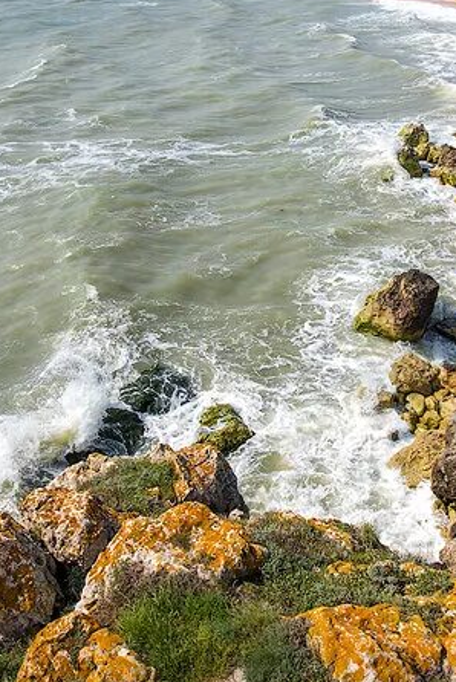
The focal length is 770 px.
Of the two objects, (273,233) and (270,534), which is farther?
(273,233)

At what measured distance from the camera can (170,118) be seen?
3822 centimetres

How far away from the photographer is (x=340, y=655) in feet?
28.0

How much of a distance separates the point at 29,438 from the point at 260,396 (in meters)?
5.27

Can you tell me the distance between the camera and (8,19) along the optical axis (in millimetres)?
68459

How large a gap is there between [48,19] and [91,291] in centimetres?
5413

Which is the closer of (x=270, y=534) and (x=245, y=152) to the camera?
(x=270, y=534)

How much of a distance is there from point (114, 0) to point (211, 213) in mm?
59160

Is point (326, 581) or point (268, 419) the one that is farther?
point (268, 419)

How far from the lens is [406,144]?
31.4m

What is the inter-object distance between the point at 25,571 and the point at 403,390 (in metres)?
10.3

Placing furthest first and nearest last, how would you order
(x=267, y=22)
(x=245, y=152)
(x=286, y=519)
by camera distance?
(x=267, y=22) → (x=245, y=152) → (x=286, y=519)

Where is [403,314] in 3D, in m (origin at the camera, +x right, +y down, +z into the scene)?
(4.58, -0.75, 19.79)

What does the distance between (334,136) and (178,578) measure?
2781cm

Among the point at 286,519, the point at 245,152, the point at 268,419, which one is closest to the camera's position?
the point at 286,519

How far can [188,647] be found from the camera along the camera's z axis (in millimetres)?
8937

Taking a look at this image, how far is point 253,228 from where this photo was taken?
26222mm

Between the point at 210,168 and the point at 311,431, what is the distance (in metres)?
16.8

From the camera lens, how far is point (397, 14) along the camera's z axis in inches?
2597

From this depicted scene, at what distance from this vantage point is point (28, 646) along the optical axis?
34.3ft

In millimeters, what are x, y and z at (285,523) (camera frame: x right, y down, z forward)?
(888, 2643, 11895)

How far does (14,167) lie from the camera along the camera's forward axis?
32843 mm

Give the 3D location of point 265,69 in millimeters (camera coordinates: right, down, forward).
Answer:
(2372, -17375, 46998)
